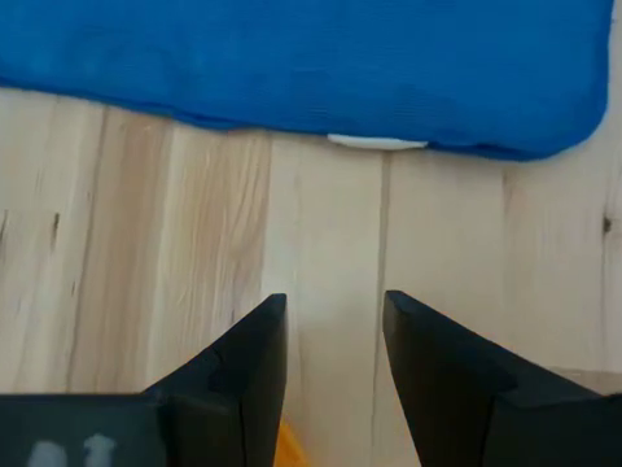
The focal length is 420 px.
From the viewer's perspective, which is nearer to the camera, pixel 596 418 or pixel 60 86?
pixel 596 418

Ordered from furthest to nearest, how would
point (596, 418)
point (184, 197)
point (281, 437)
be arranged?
point (184, 197), point (281, 437), point (596, 418)

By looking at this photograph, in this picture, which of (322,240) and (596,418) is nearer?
(596,418)

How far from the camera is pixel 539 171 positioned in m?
0.154

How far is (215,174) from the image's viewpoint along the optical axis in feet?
0.557

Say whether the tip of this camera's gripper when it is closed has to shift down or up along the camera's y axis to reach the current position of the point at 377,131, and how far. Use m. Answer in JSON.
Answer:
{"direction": "up", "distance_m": 0.059}

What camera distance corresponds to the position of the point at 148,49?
183 mm

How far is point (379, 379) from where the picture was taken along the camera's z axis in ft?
0.486

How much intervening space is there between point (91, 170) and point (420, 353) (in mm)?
159

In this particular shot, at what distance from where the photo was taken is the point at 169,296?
6.41 inches

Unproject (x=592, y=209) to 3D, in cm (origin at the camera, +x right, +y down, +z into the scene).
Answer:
(9.8, -0.8, 15.0)

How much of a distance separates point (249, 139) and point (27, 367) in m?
0.130

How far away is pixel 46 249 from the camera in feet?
0.570

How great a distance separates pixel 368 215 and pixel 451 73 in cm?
6.4

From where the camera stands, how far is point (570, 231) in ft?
0.489

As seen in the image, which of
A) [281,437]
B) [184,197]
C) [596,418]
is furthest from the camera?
[184,197]

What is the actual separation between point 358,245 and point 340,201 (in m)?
0.018

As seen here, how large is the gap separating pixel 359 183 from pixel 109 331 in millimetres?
115

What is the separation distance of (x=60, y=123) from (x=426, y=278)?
0.560 ft

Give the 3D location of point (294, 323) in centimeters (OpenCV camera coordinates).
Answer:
(-0.6, 3.3, 15.5)

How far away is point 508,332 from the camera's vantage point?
14.6 cm

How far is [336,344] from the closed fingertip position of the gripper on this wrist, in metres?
0.047

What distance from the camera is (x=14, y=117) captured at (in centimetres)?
18.8

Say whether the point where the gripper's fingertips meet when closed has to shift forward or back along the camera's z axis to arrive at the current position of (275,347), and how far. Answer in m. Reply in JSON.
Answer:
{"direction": "back", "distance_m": 0.030}

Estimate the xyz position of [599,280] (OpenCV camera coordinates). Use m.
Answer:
(0.098, 0.016, 0.145)

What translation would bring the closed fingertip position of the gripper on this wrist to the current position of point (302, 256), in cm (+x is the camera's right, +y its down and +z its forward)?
(-0.9, -1.2, 5.0)
